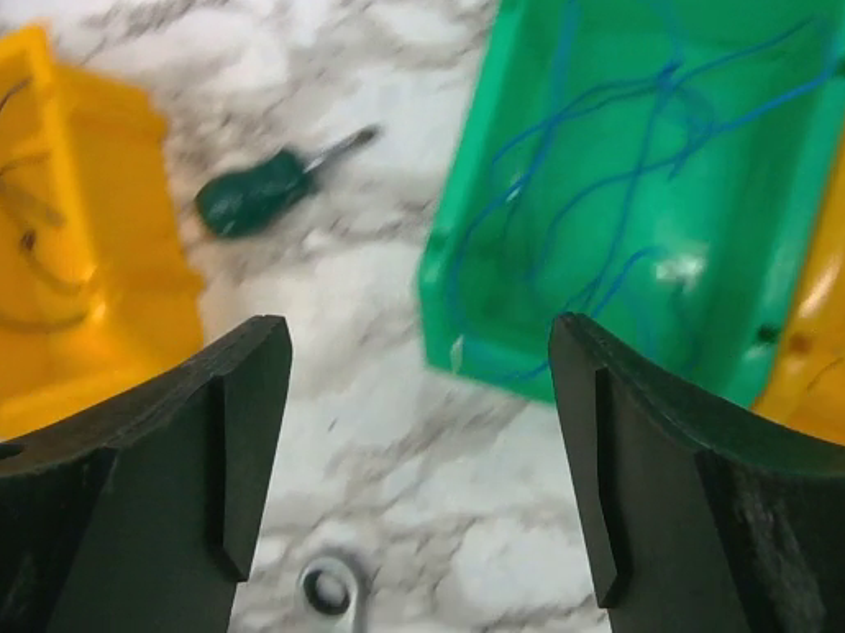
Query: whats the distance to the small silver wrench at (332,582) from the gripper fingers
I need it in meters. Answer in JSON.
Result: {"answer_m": 0.229}
